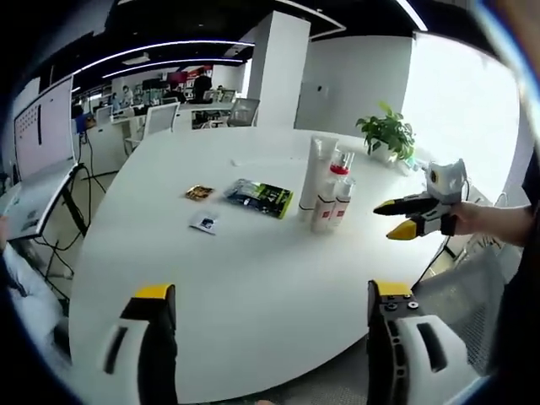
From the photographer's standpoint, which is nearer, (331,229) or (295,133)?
(331,229)

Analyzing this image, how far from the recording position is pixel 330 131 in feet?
9.912

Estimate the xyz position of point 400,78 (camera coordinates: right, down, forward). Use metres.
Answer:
(1.798, -1.752, 1.561)

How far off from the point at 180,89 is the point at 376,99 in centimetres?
419.3

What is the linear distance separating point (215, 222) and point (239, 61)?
6.382 meters

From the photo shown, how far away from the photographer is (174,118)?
4.992 ft

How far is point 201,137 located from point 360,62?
116.00 inches

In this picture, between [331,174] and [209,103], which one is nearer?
[331,174]

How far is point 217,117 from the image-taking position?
2477mm

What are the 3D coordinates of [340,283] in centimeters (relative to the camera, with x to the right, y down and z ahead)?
(11.3, 13.7, 26.3)

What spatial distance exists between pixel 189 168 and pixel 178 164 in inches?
2.55

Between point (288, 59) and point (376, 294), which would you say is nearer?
point (376, 294)

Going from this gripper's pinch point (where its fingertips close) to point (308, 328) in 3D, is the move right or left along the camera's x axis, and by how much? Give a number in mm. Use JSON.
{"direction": "right", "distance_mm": 51}

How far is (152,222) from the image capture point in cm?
31.7

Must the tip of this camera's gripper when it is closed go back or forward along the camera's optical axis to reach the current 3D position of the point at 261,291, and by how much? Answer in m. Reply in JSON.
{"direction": "forward", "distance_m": 0.118}

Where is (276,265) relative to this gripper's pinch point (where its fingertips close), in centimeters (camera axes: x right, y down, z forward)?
(0.8, 5.4, 16.1)

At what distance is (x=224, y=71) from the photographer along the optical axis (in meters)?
4.500

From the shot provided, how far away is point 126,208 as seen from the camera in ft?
1.091

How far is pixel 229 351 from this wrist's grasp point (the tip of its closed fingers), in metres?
0.149

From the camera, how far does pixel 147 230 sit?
0.971 ft

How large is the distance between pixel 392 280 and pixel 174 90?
15.833 feet

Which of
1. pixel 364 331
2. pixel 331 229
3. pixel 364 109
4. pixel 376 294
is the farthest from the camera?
pixel 364 109

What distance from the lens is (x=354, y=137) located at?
1.422m

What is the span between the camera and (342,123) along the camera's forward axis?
8.956 feet

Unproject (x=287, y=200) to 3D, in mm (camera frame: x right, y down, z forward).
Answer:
(35, -6, 444)

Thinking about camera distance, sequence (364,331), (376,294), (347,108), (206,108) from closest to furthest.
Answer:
(376,294)
(364,331)
(206,108)
(347,108)

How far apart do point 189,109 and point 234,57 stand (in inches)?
174.11
